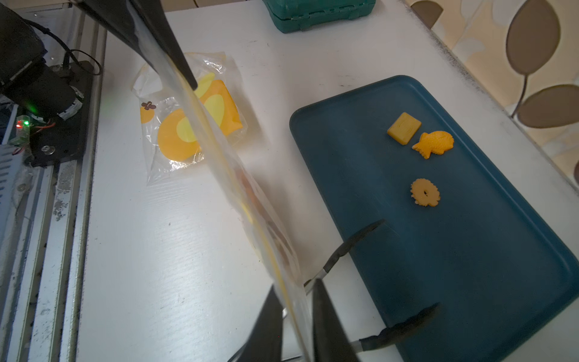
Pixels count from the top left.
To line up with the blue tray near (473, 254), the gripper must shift right.
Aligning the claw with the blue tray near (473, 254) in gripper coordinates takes 23.3 cm right and 11.5 cm down.
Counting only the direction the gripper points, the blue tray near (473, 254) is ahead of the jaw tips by 13.5 cm.
